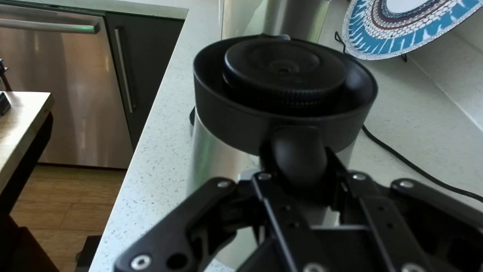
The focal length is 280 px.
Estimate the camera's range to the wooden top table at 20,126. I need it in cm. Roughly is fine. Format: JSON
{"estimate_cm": 57}
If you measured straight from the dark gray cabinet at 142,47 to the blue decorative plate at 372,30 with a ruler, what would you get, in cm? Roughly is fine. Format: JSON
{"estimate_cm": 72}
